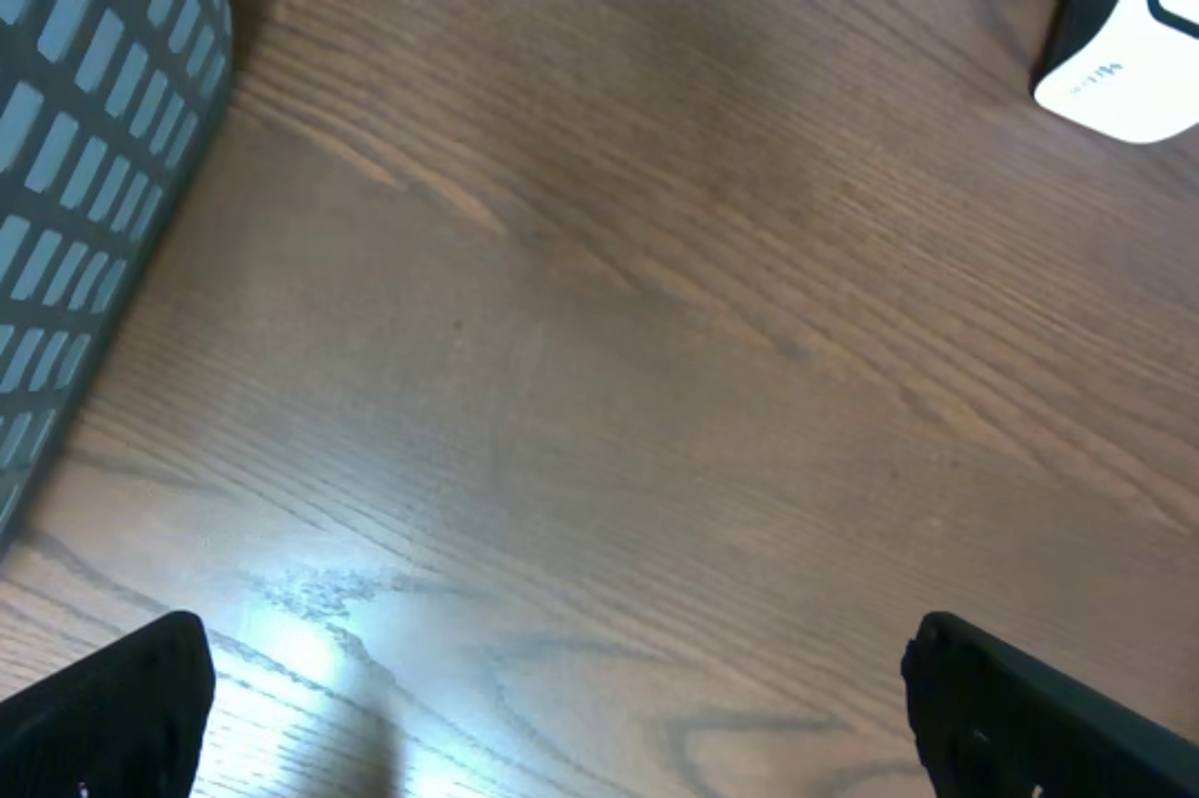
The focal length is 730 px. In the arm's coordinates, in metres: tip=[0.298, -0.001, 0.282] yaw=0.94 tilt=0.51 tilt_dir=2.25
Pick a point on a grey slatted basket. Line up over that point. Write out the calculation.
Grey slatted basket: pixel (30, 110)
Where the gripper would land: (469, 483)
Error right in the image ≈ -0.137 m
Error up in the image ≈ 0.124 m
Image right, in the arm's axes = (cos(yaw), sin(yaw)) = (cos(0.94), sin(0.94)) = (0.590, 0.808)
Image up, in the arm's axes = (-sin(yaw), cos(yaw)) = (-0.808, 0.590)
Move = error right × image right + error up × image up = -0.137 × (0.590, 0.808) + 0.124 × (-0.808, 0.590) = (-0.181, -0.038) m
Target = tip + move = (0.298, -0.001) + (-0.181, -0.038) = (0.117, -0.039) m
Distance to move = √((-0.181)² + (-0.038)²) = 0.185 m
Lined up before the move (within 0.02 m)? 0.185 ≥ 0.02, so no
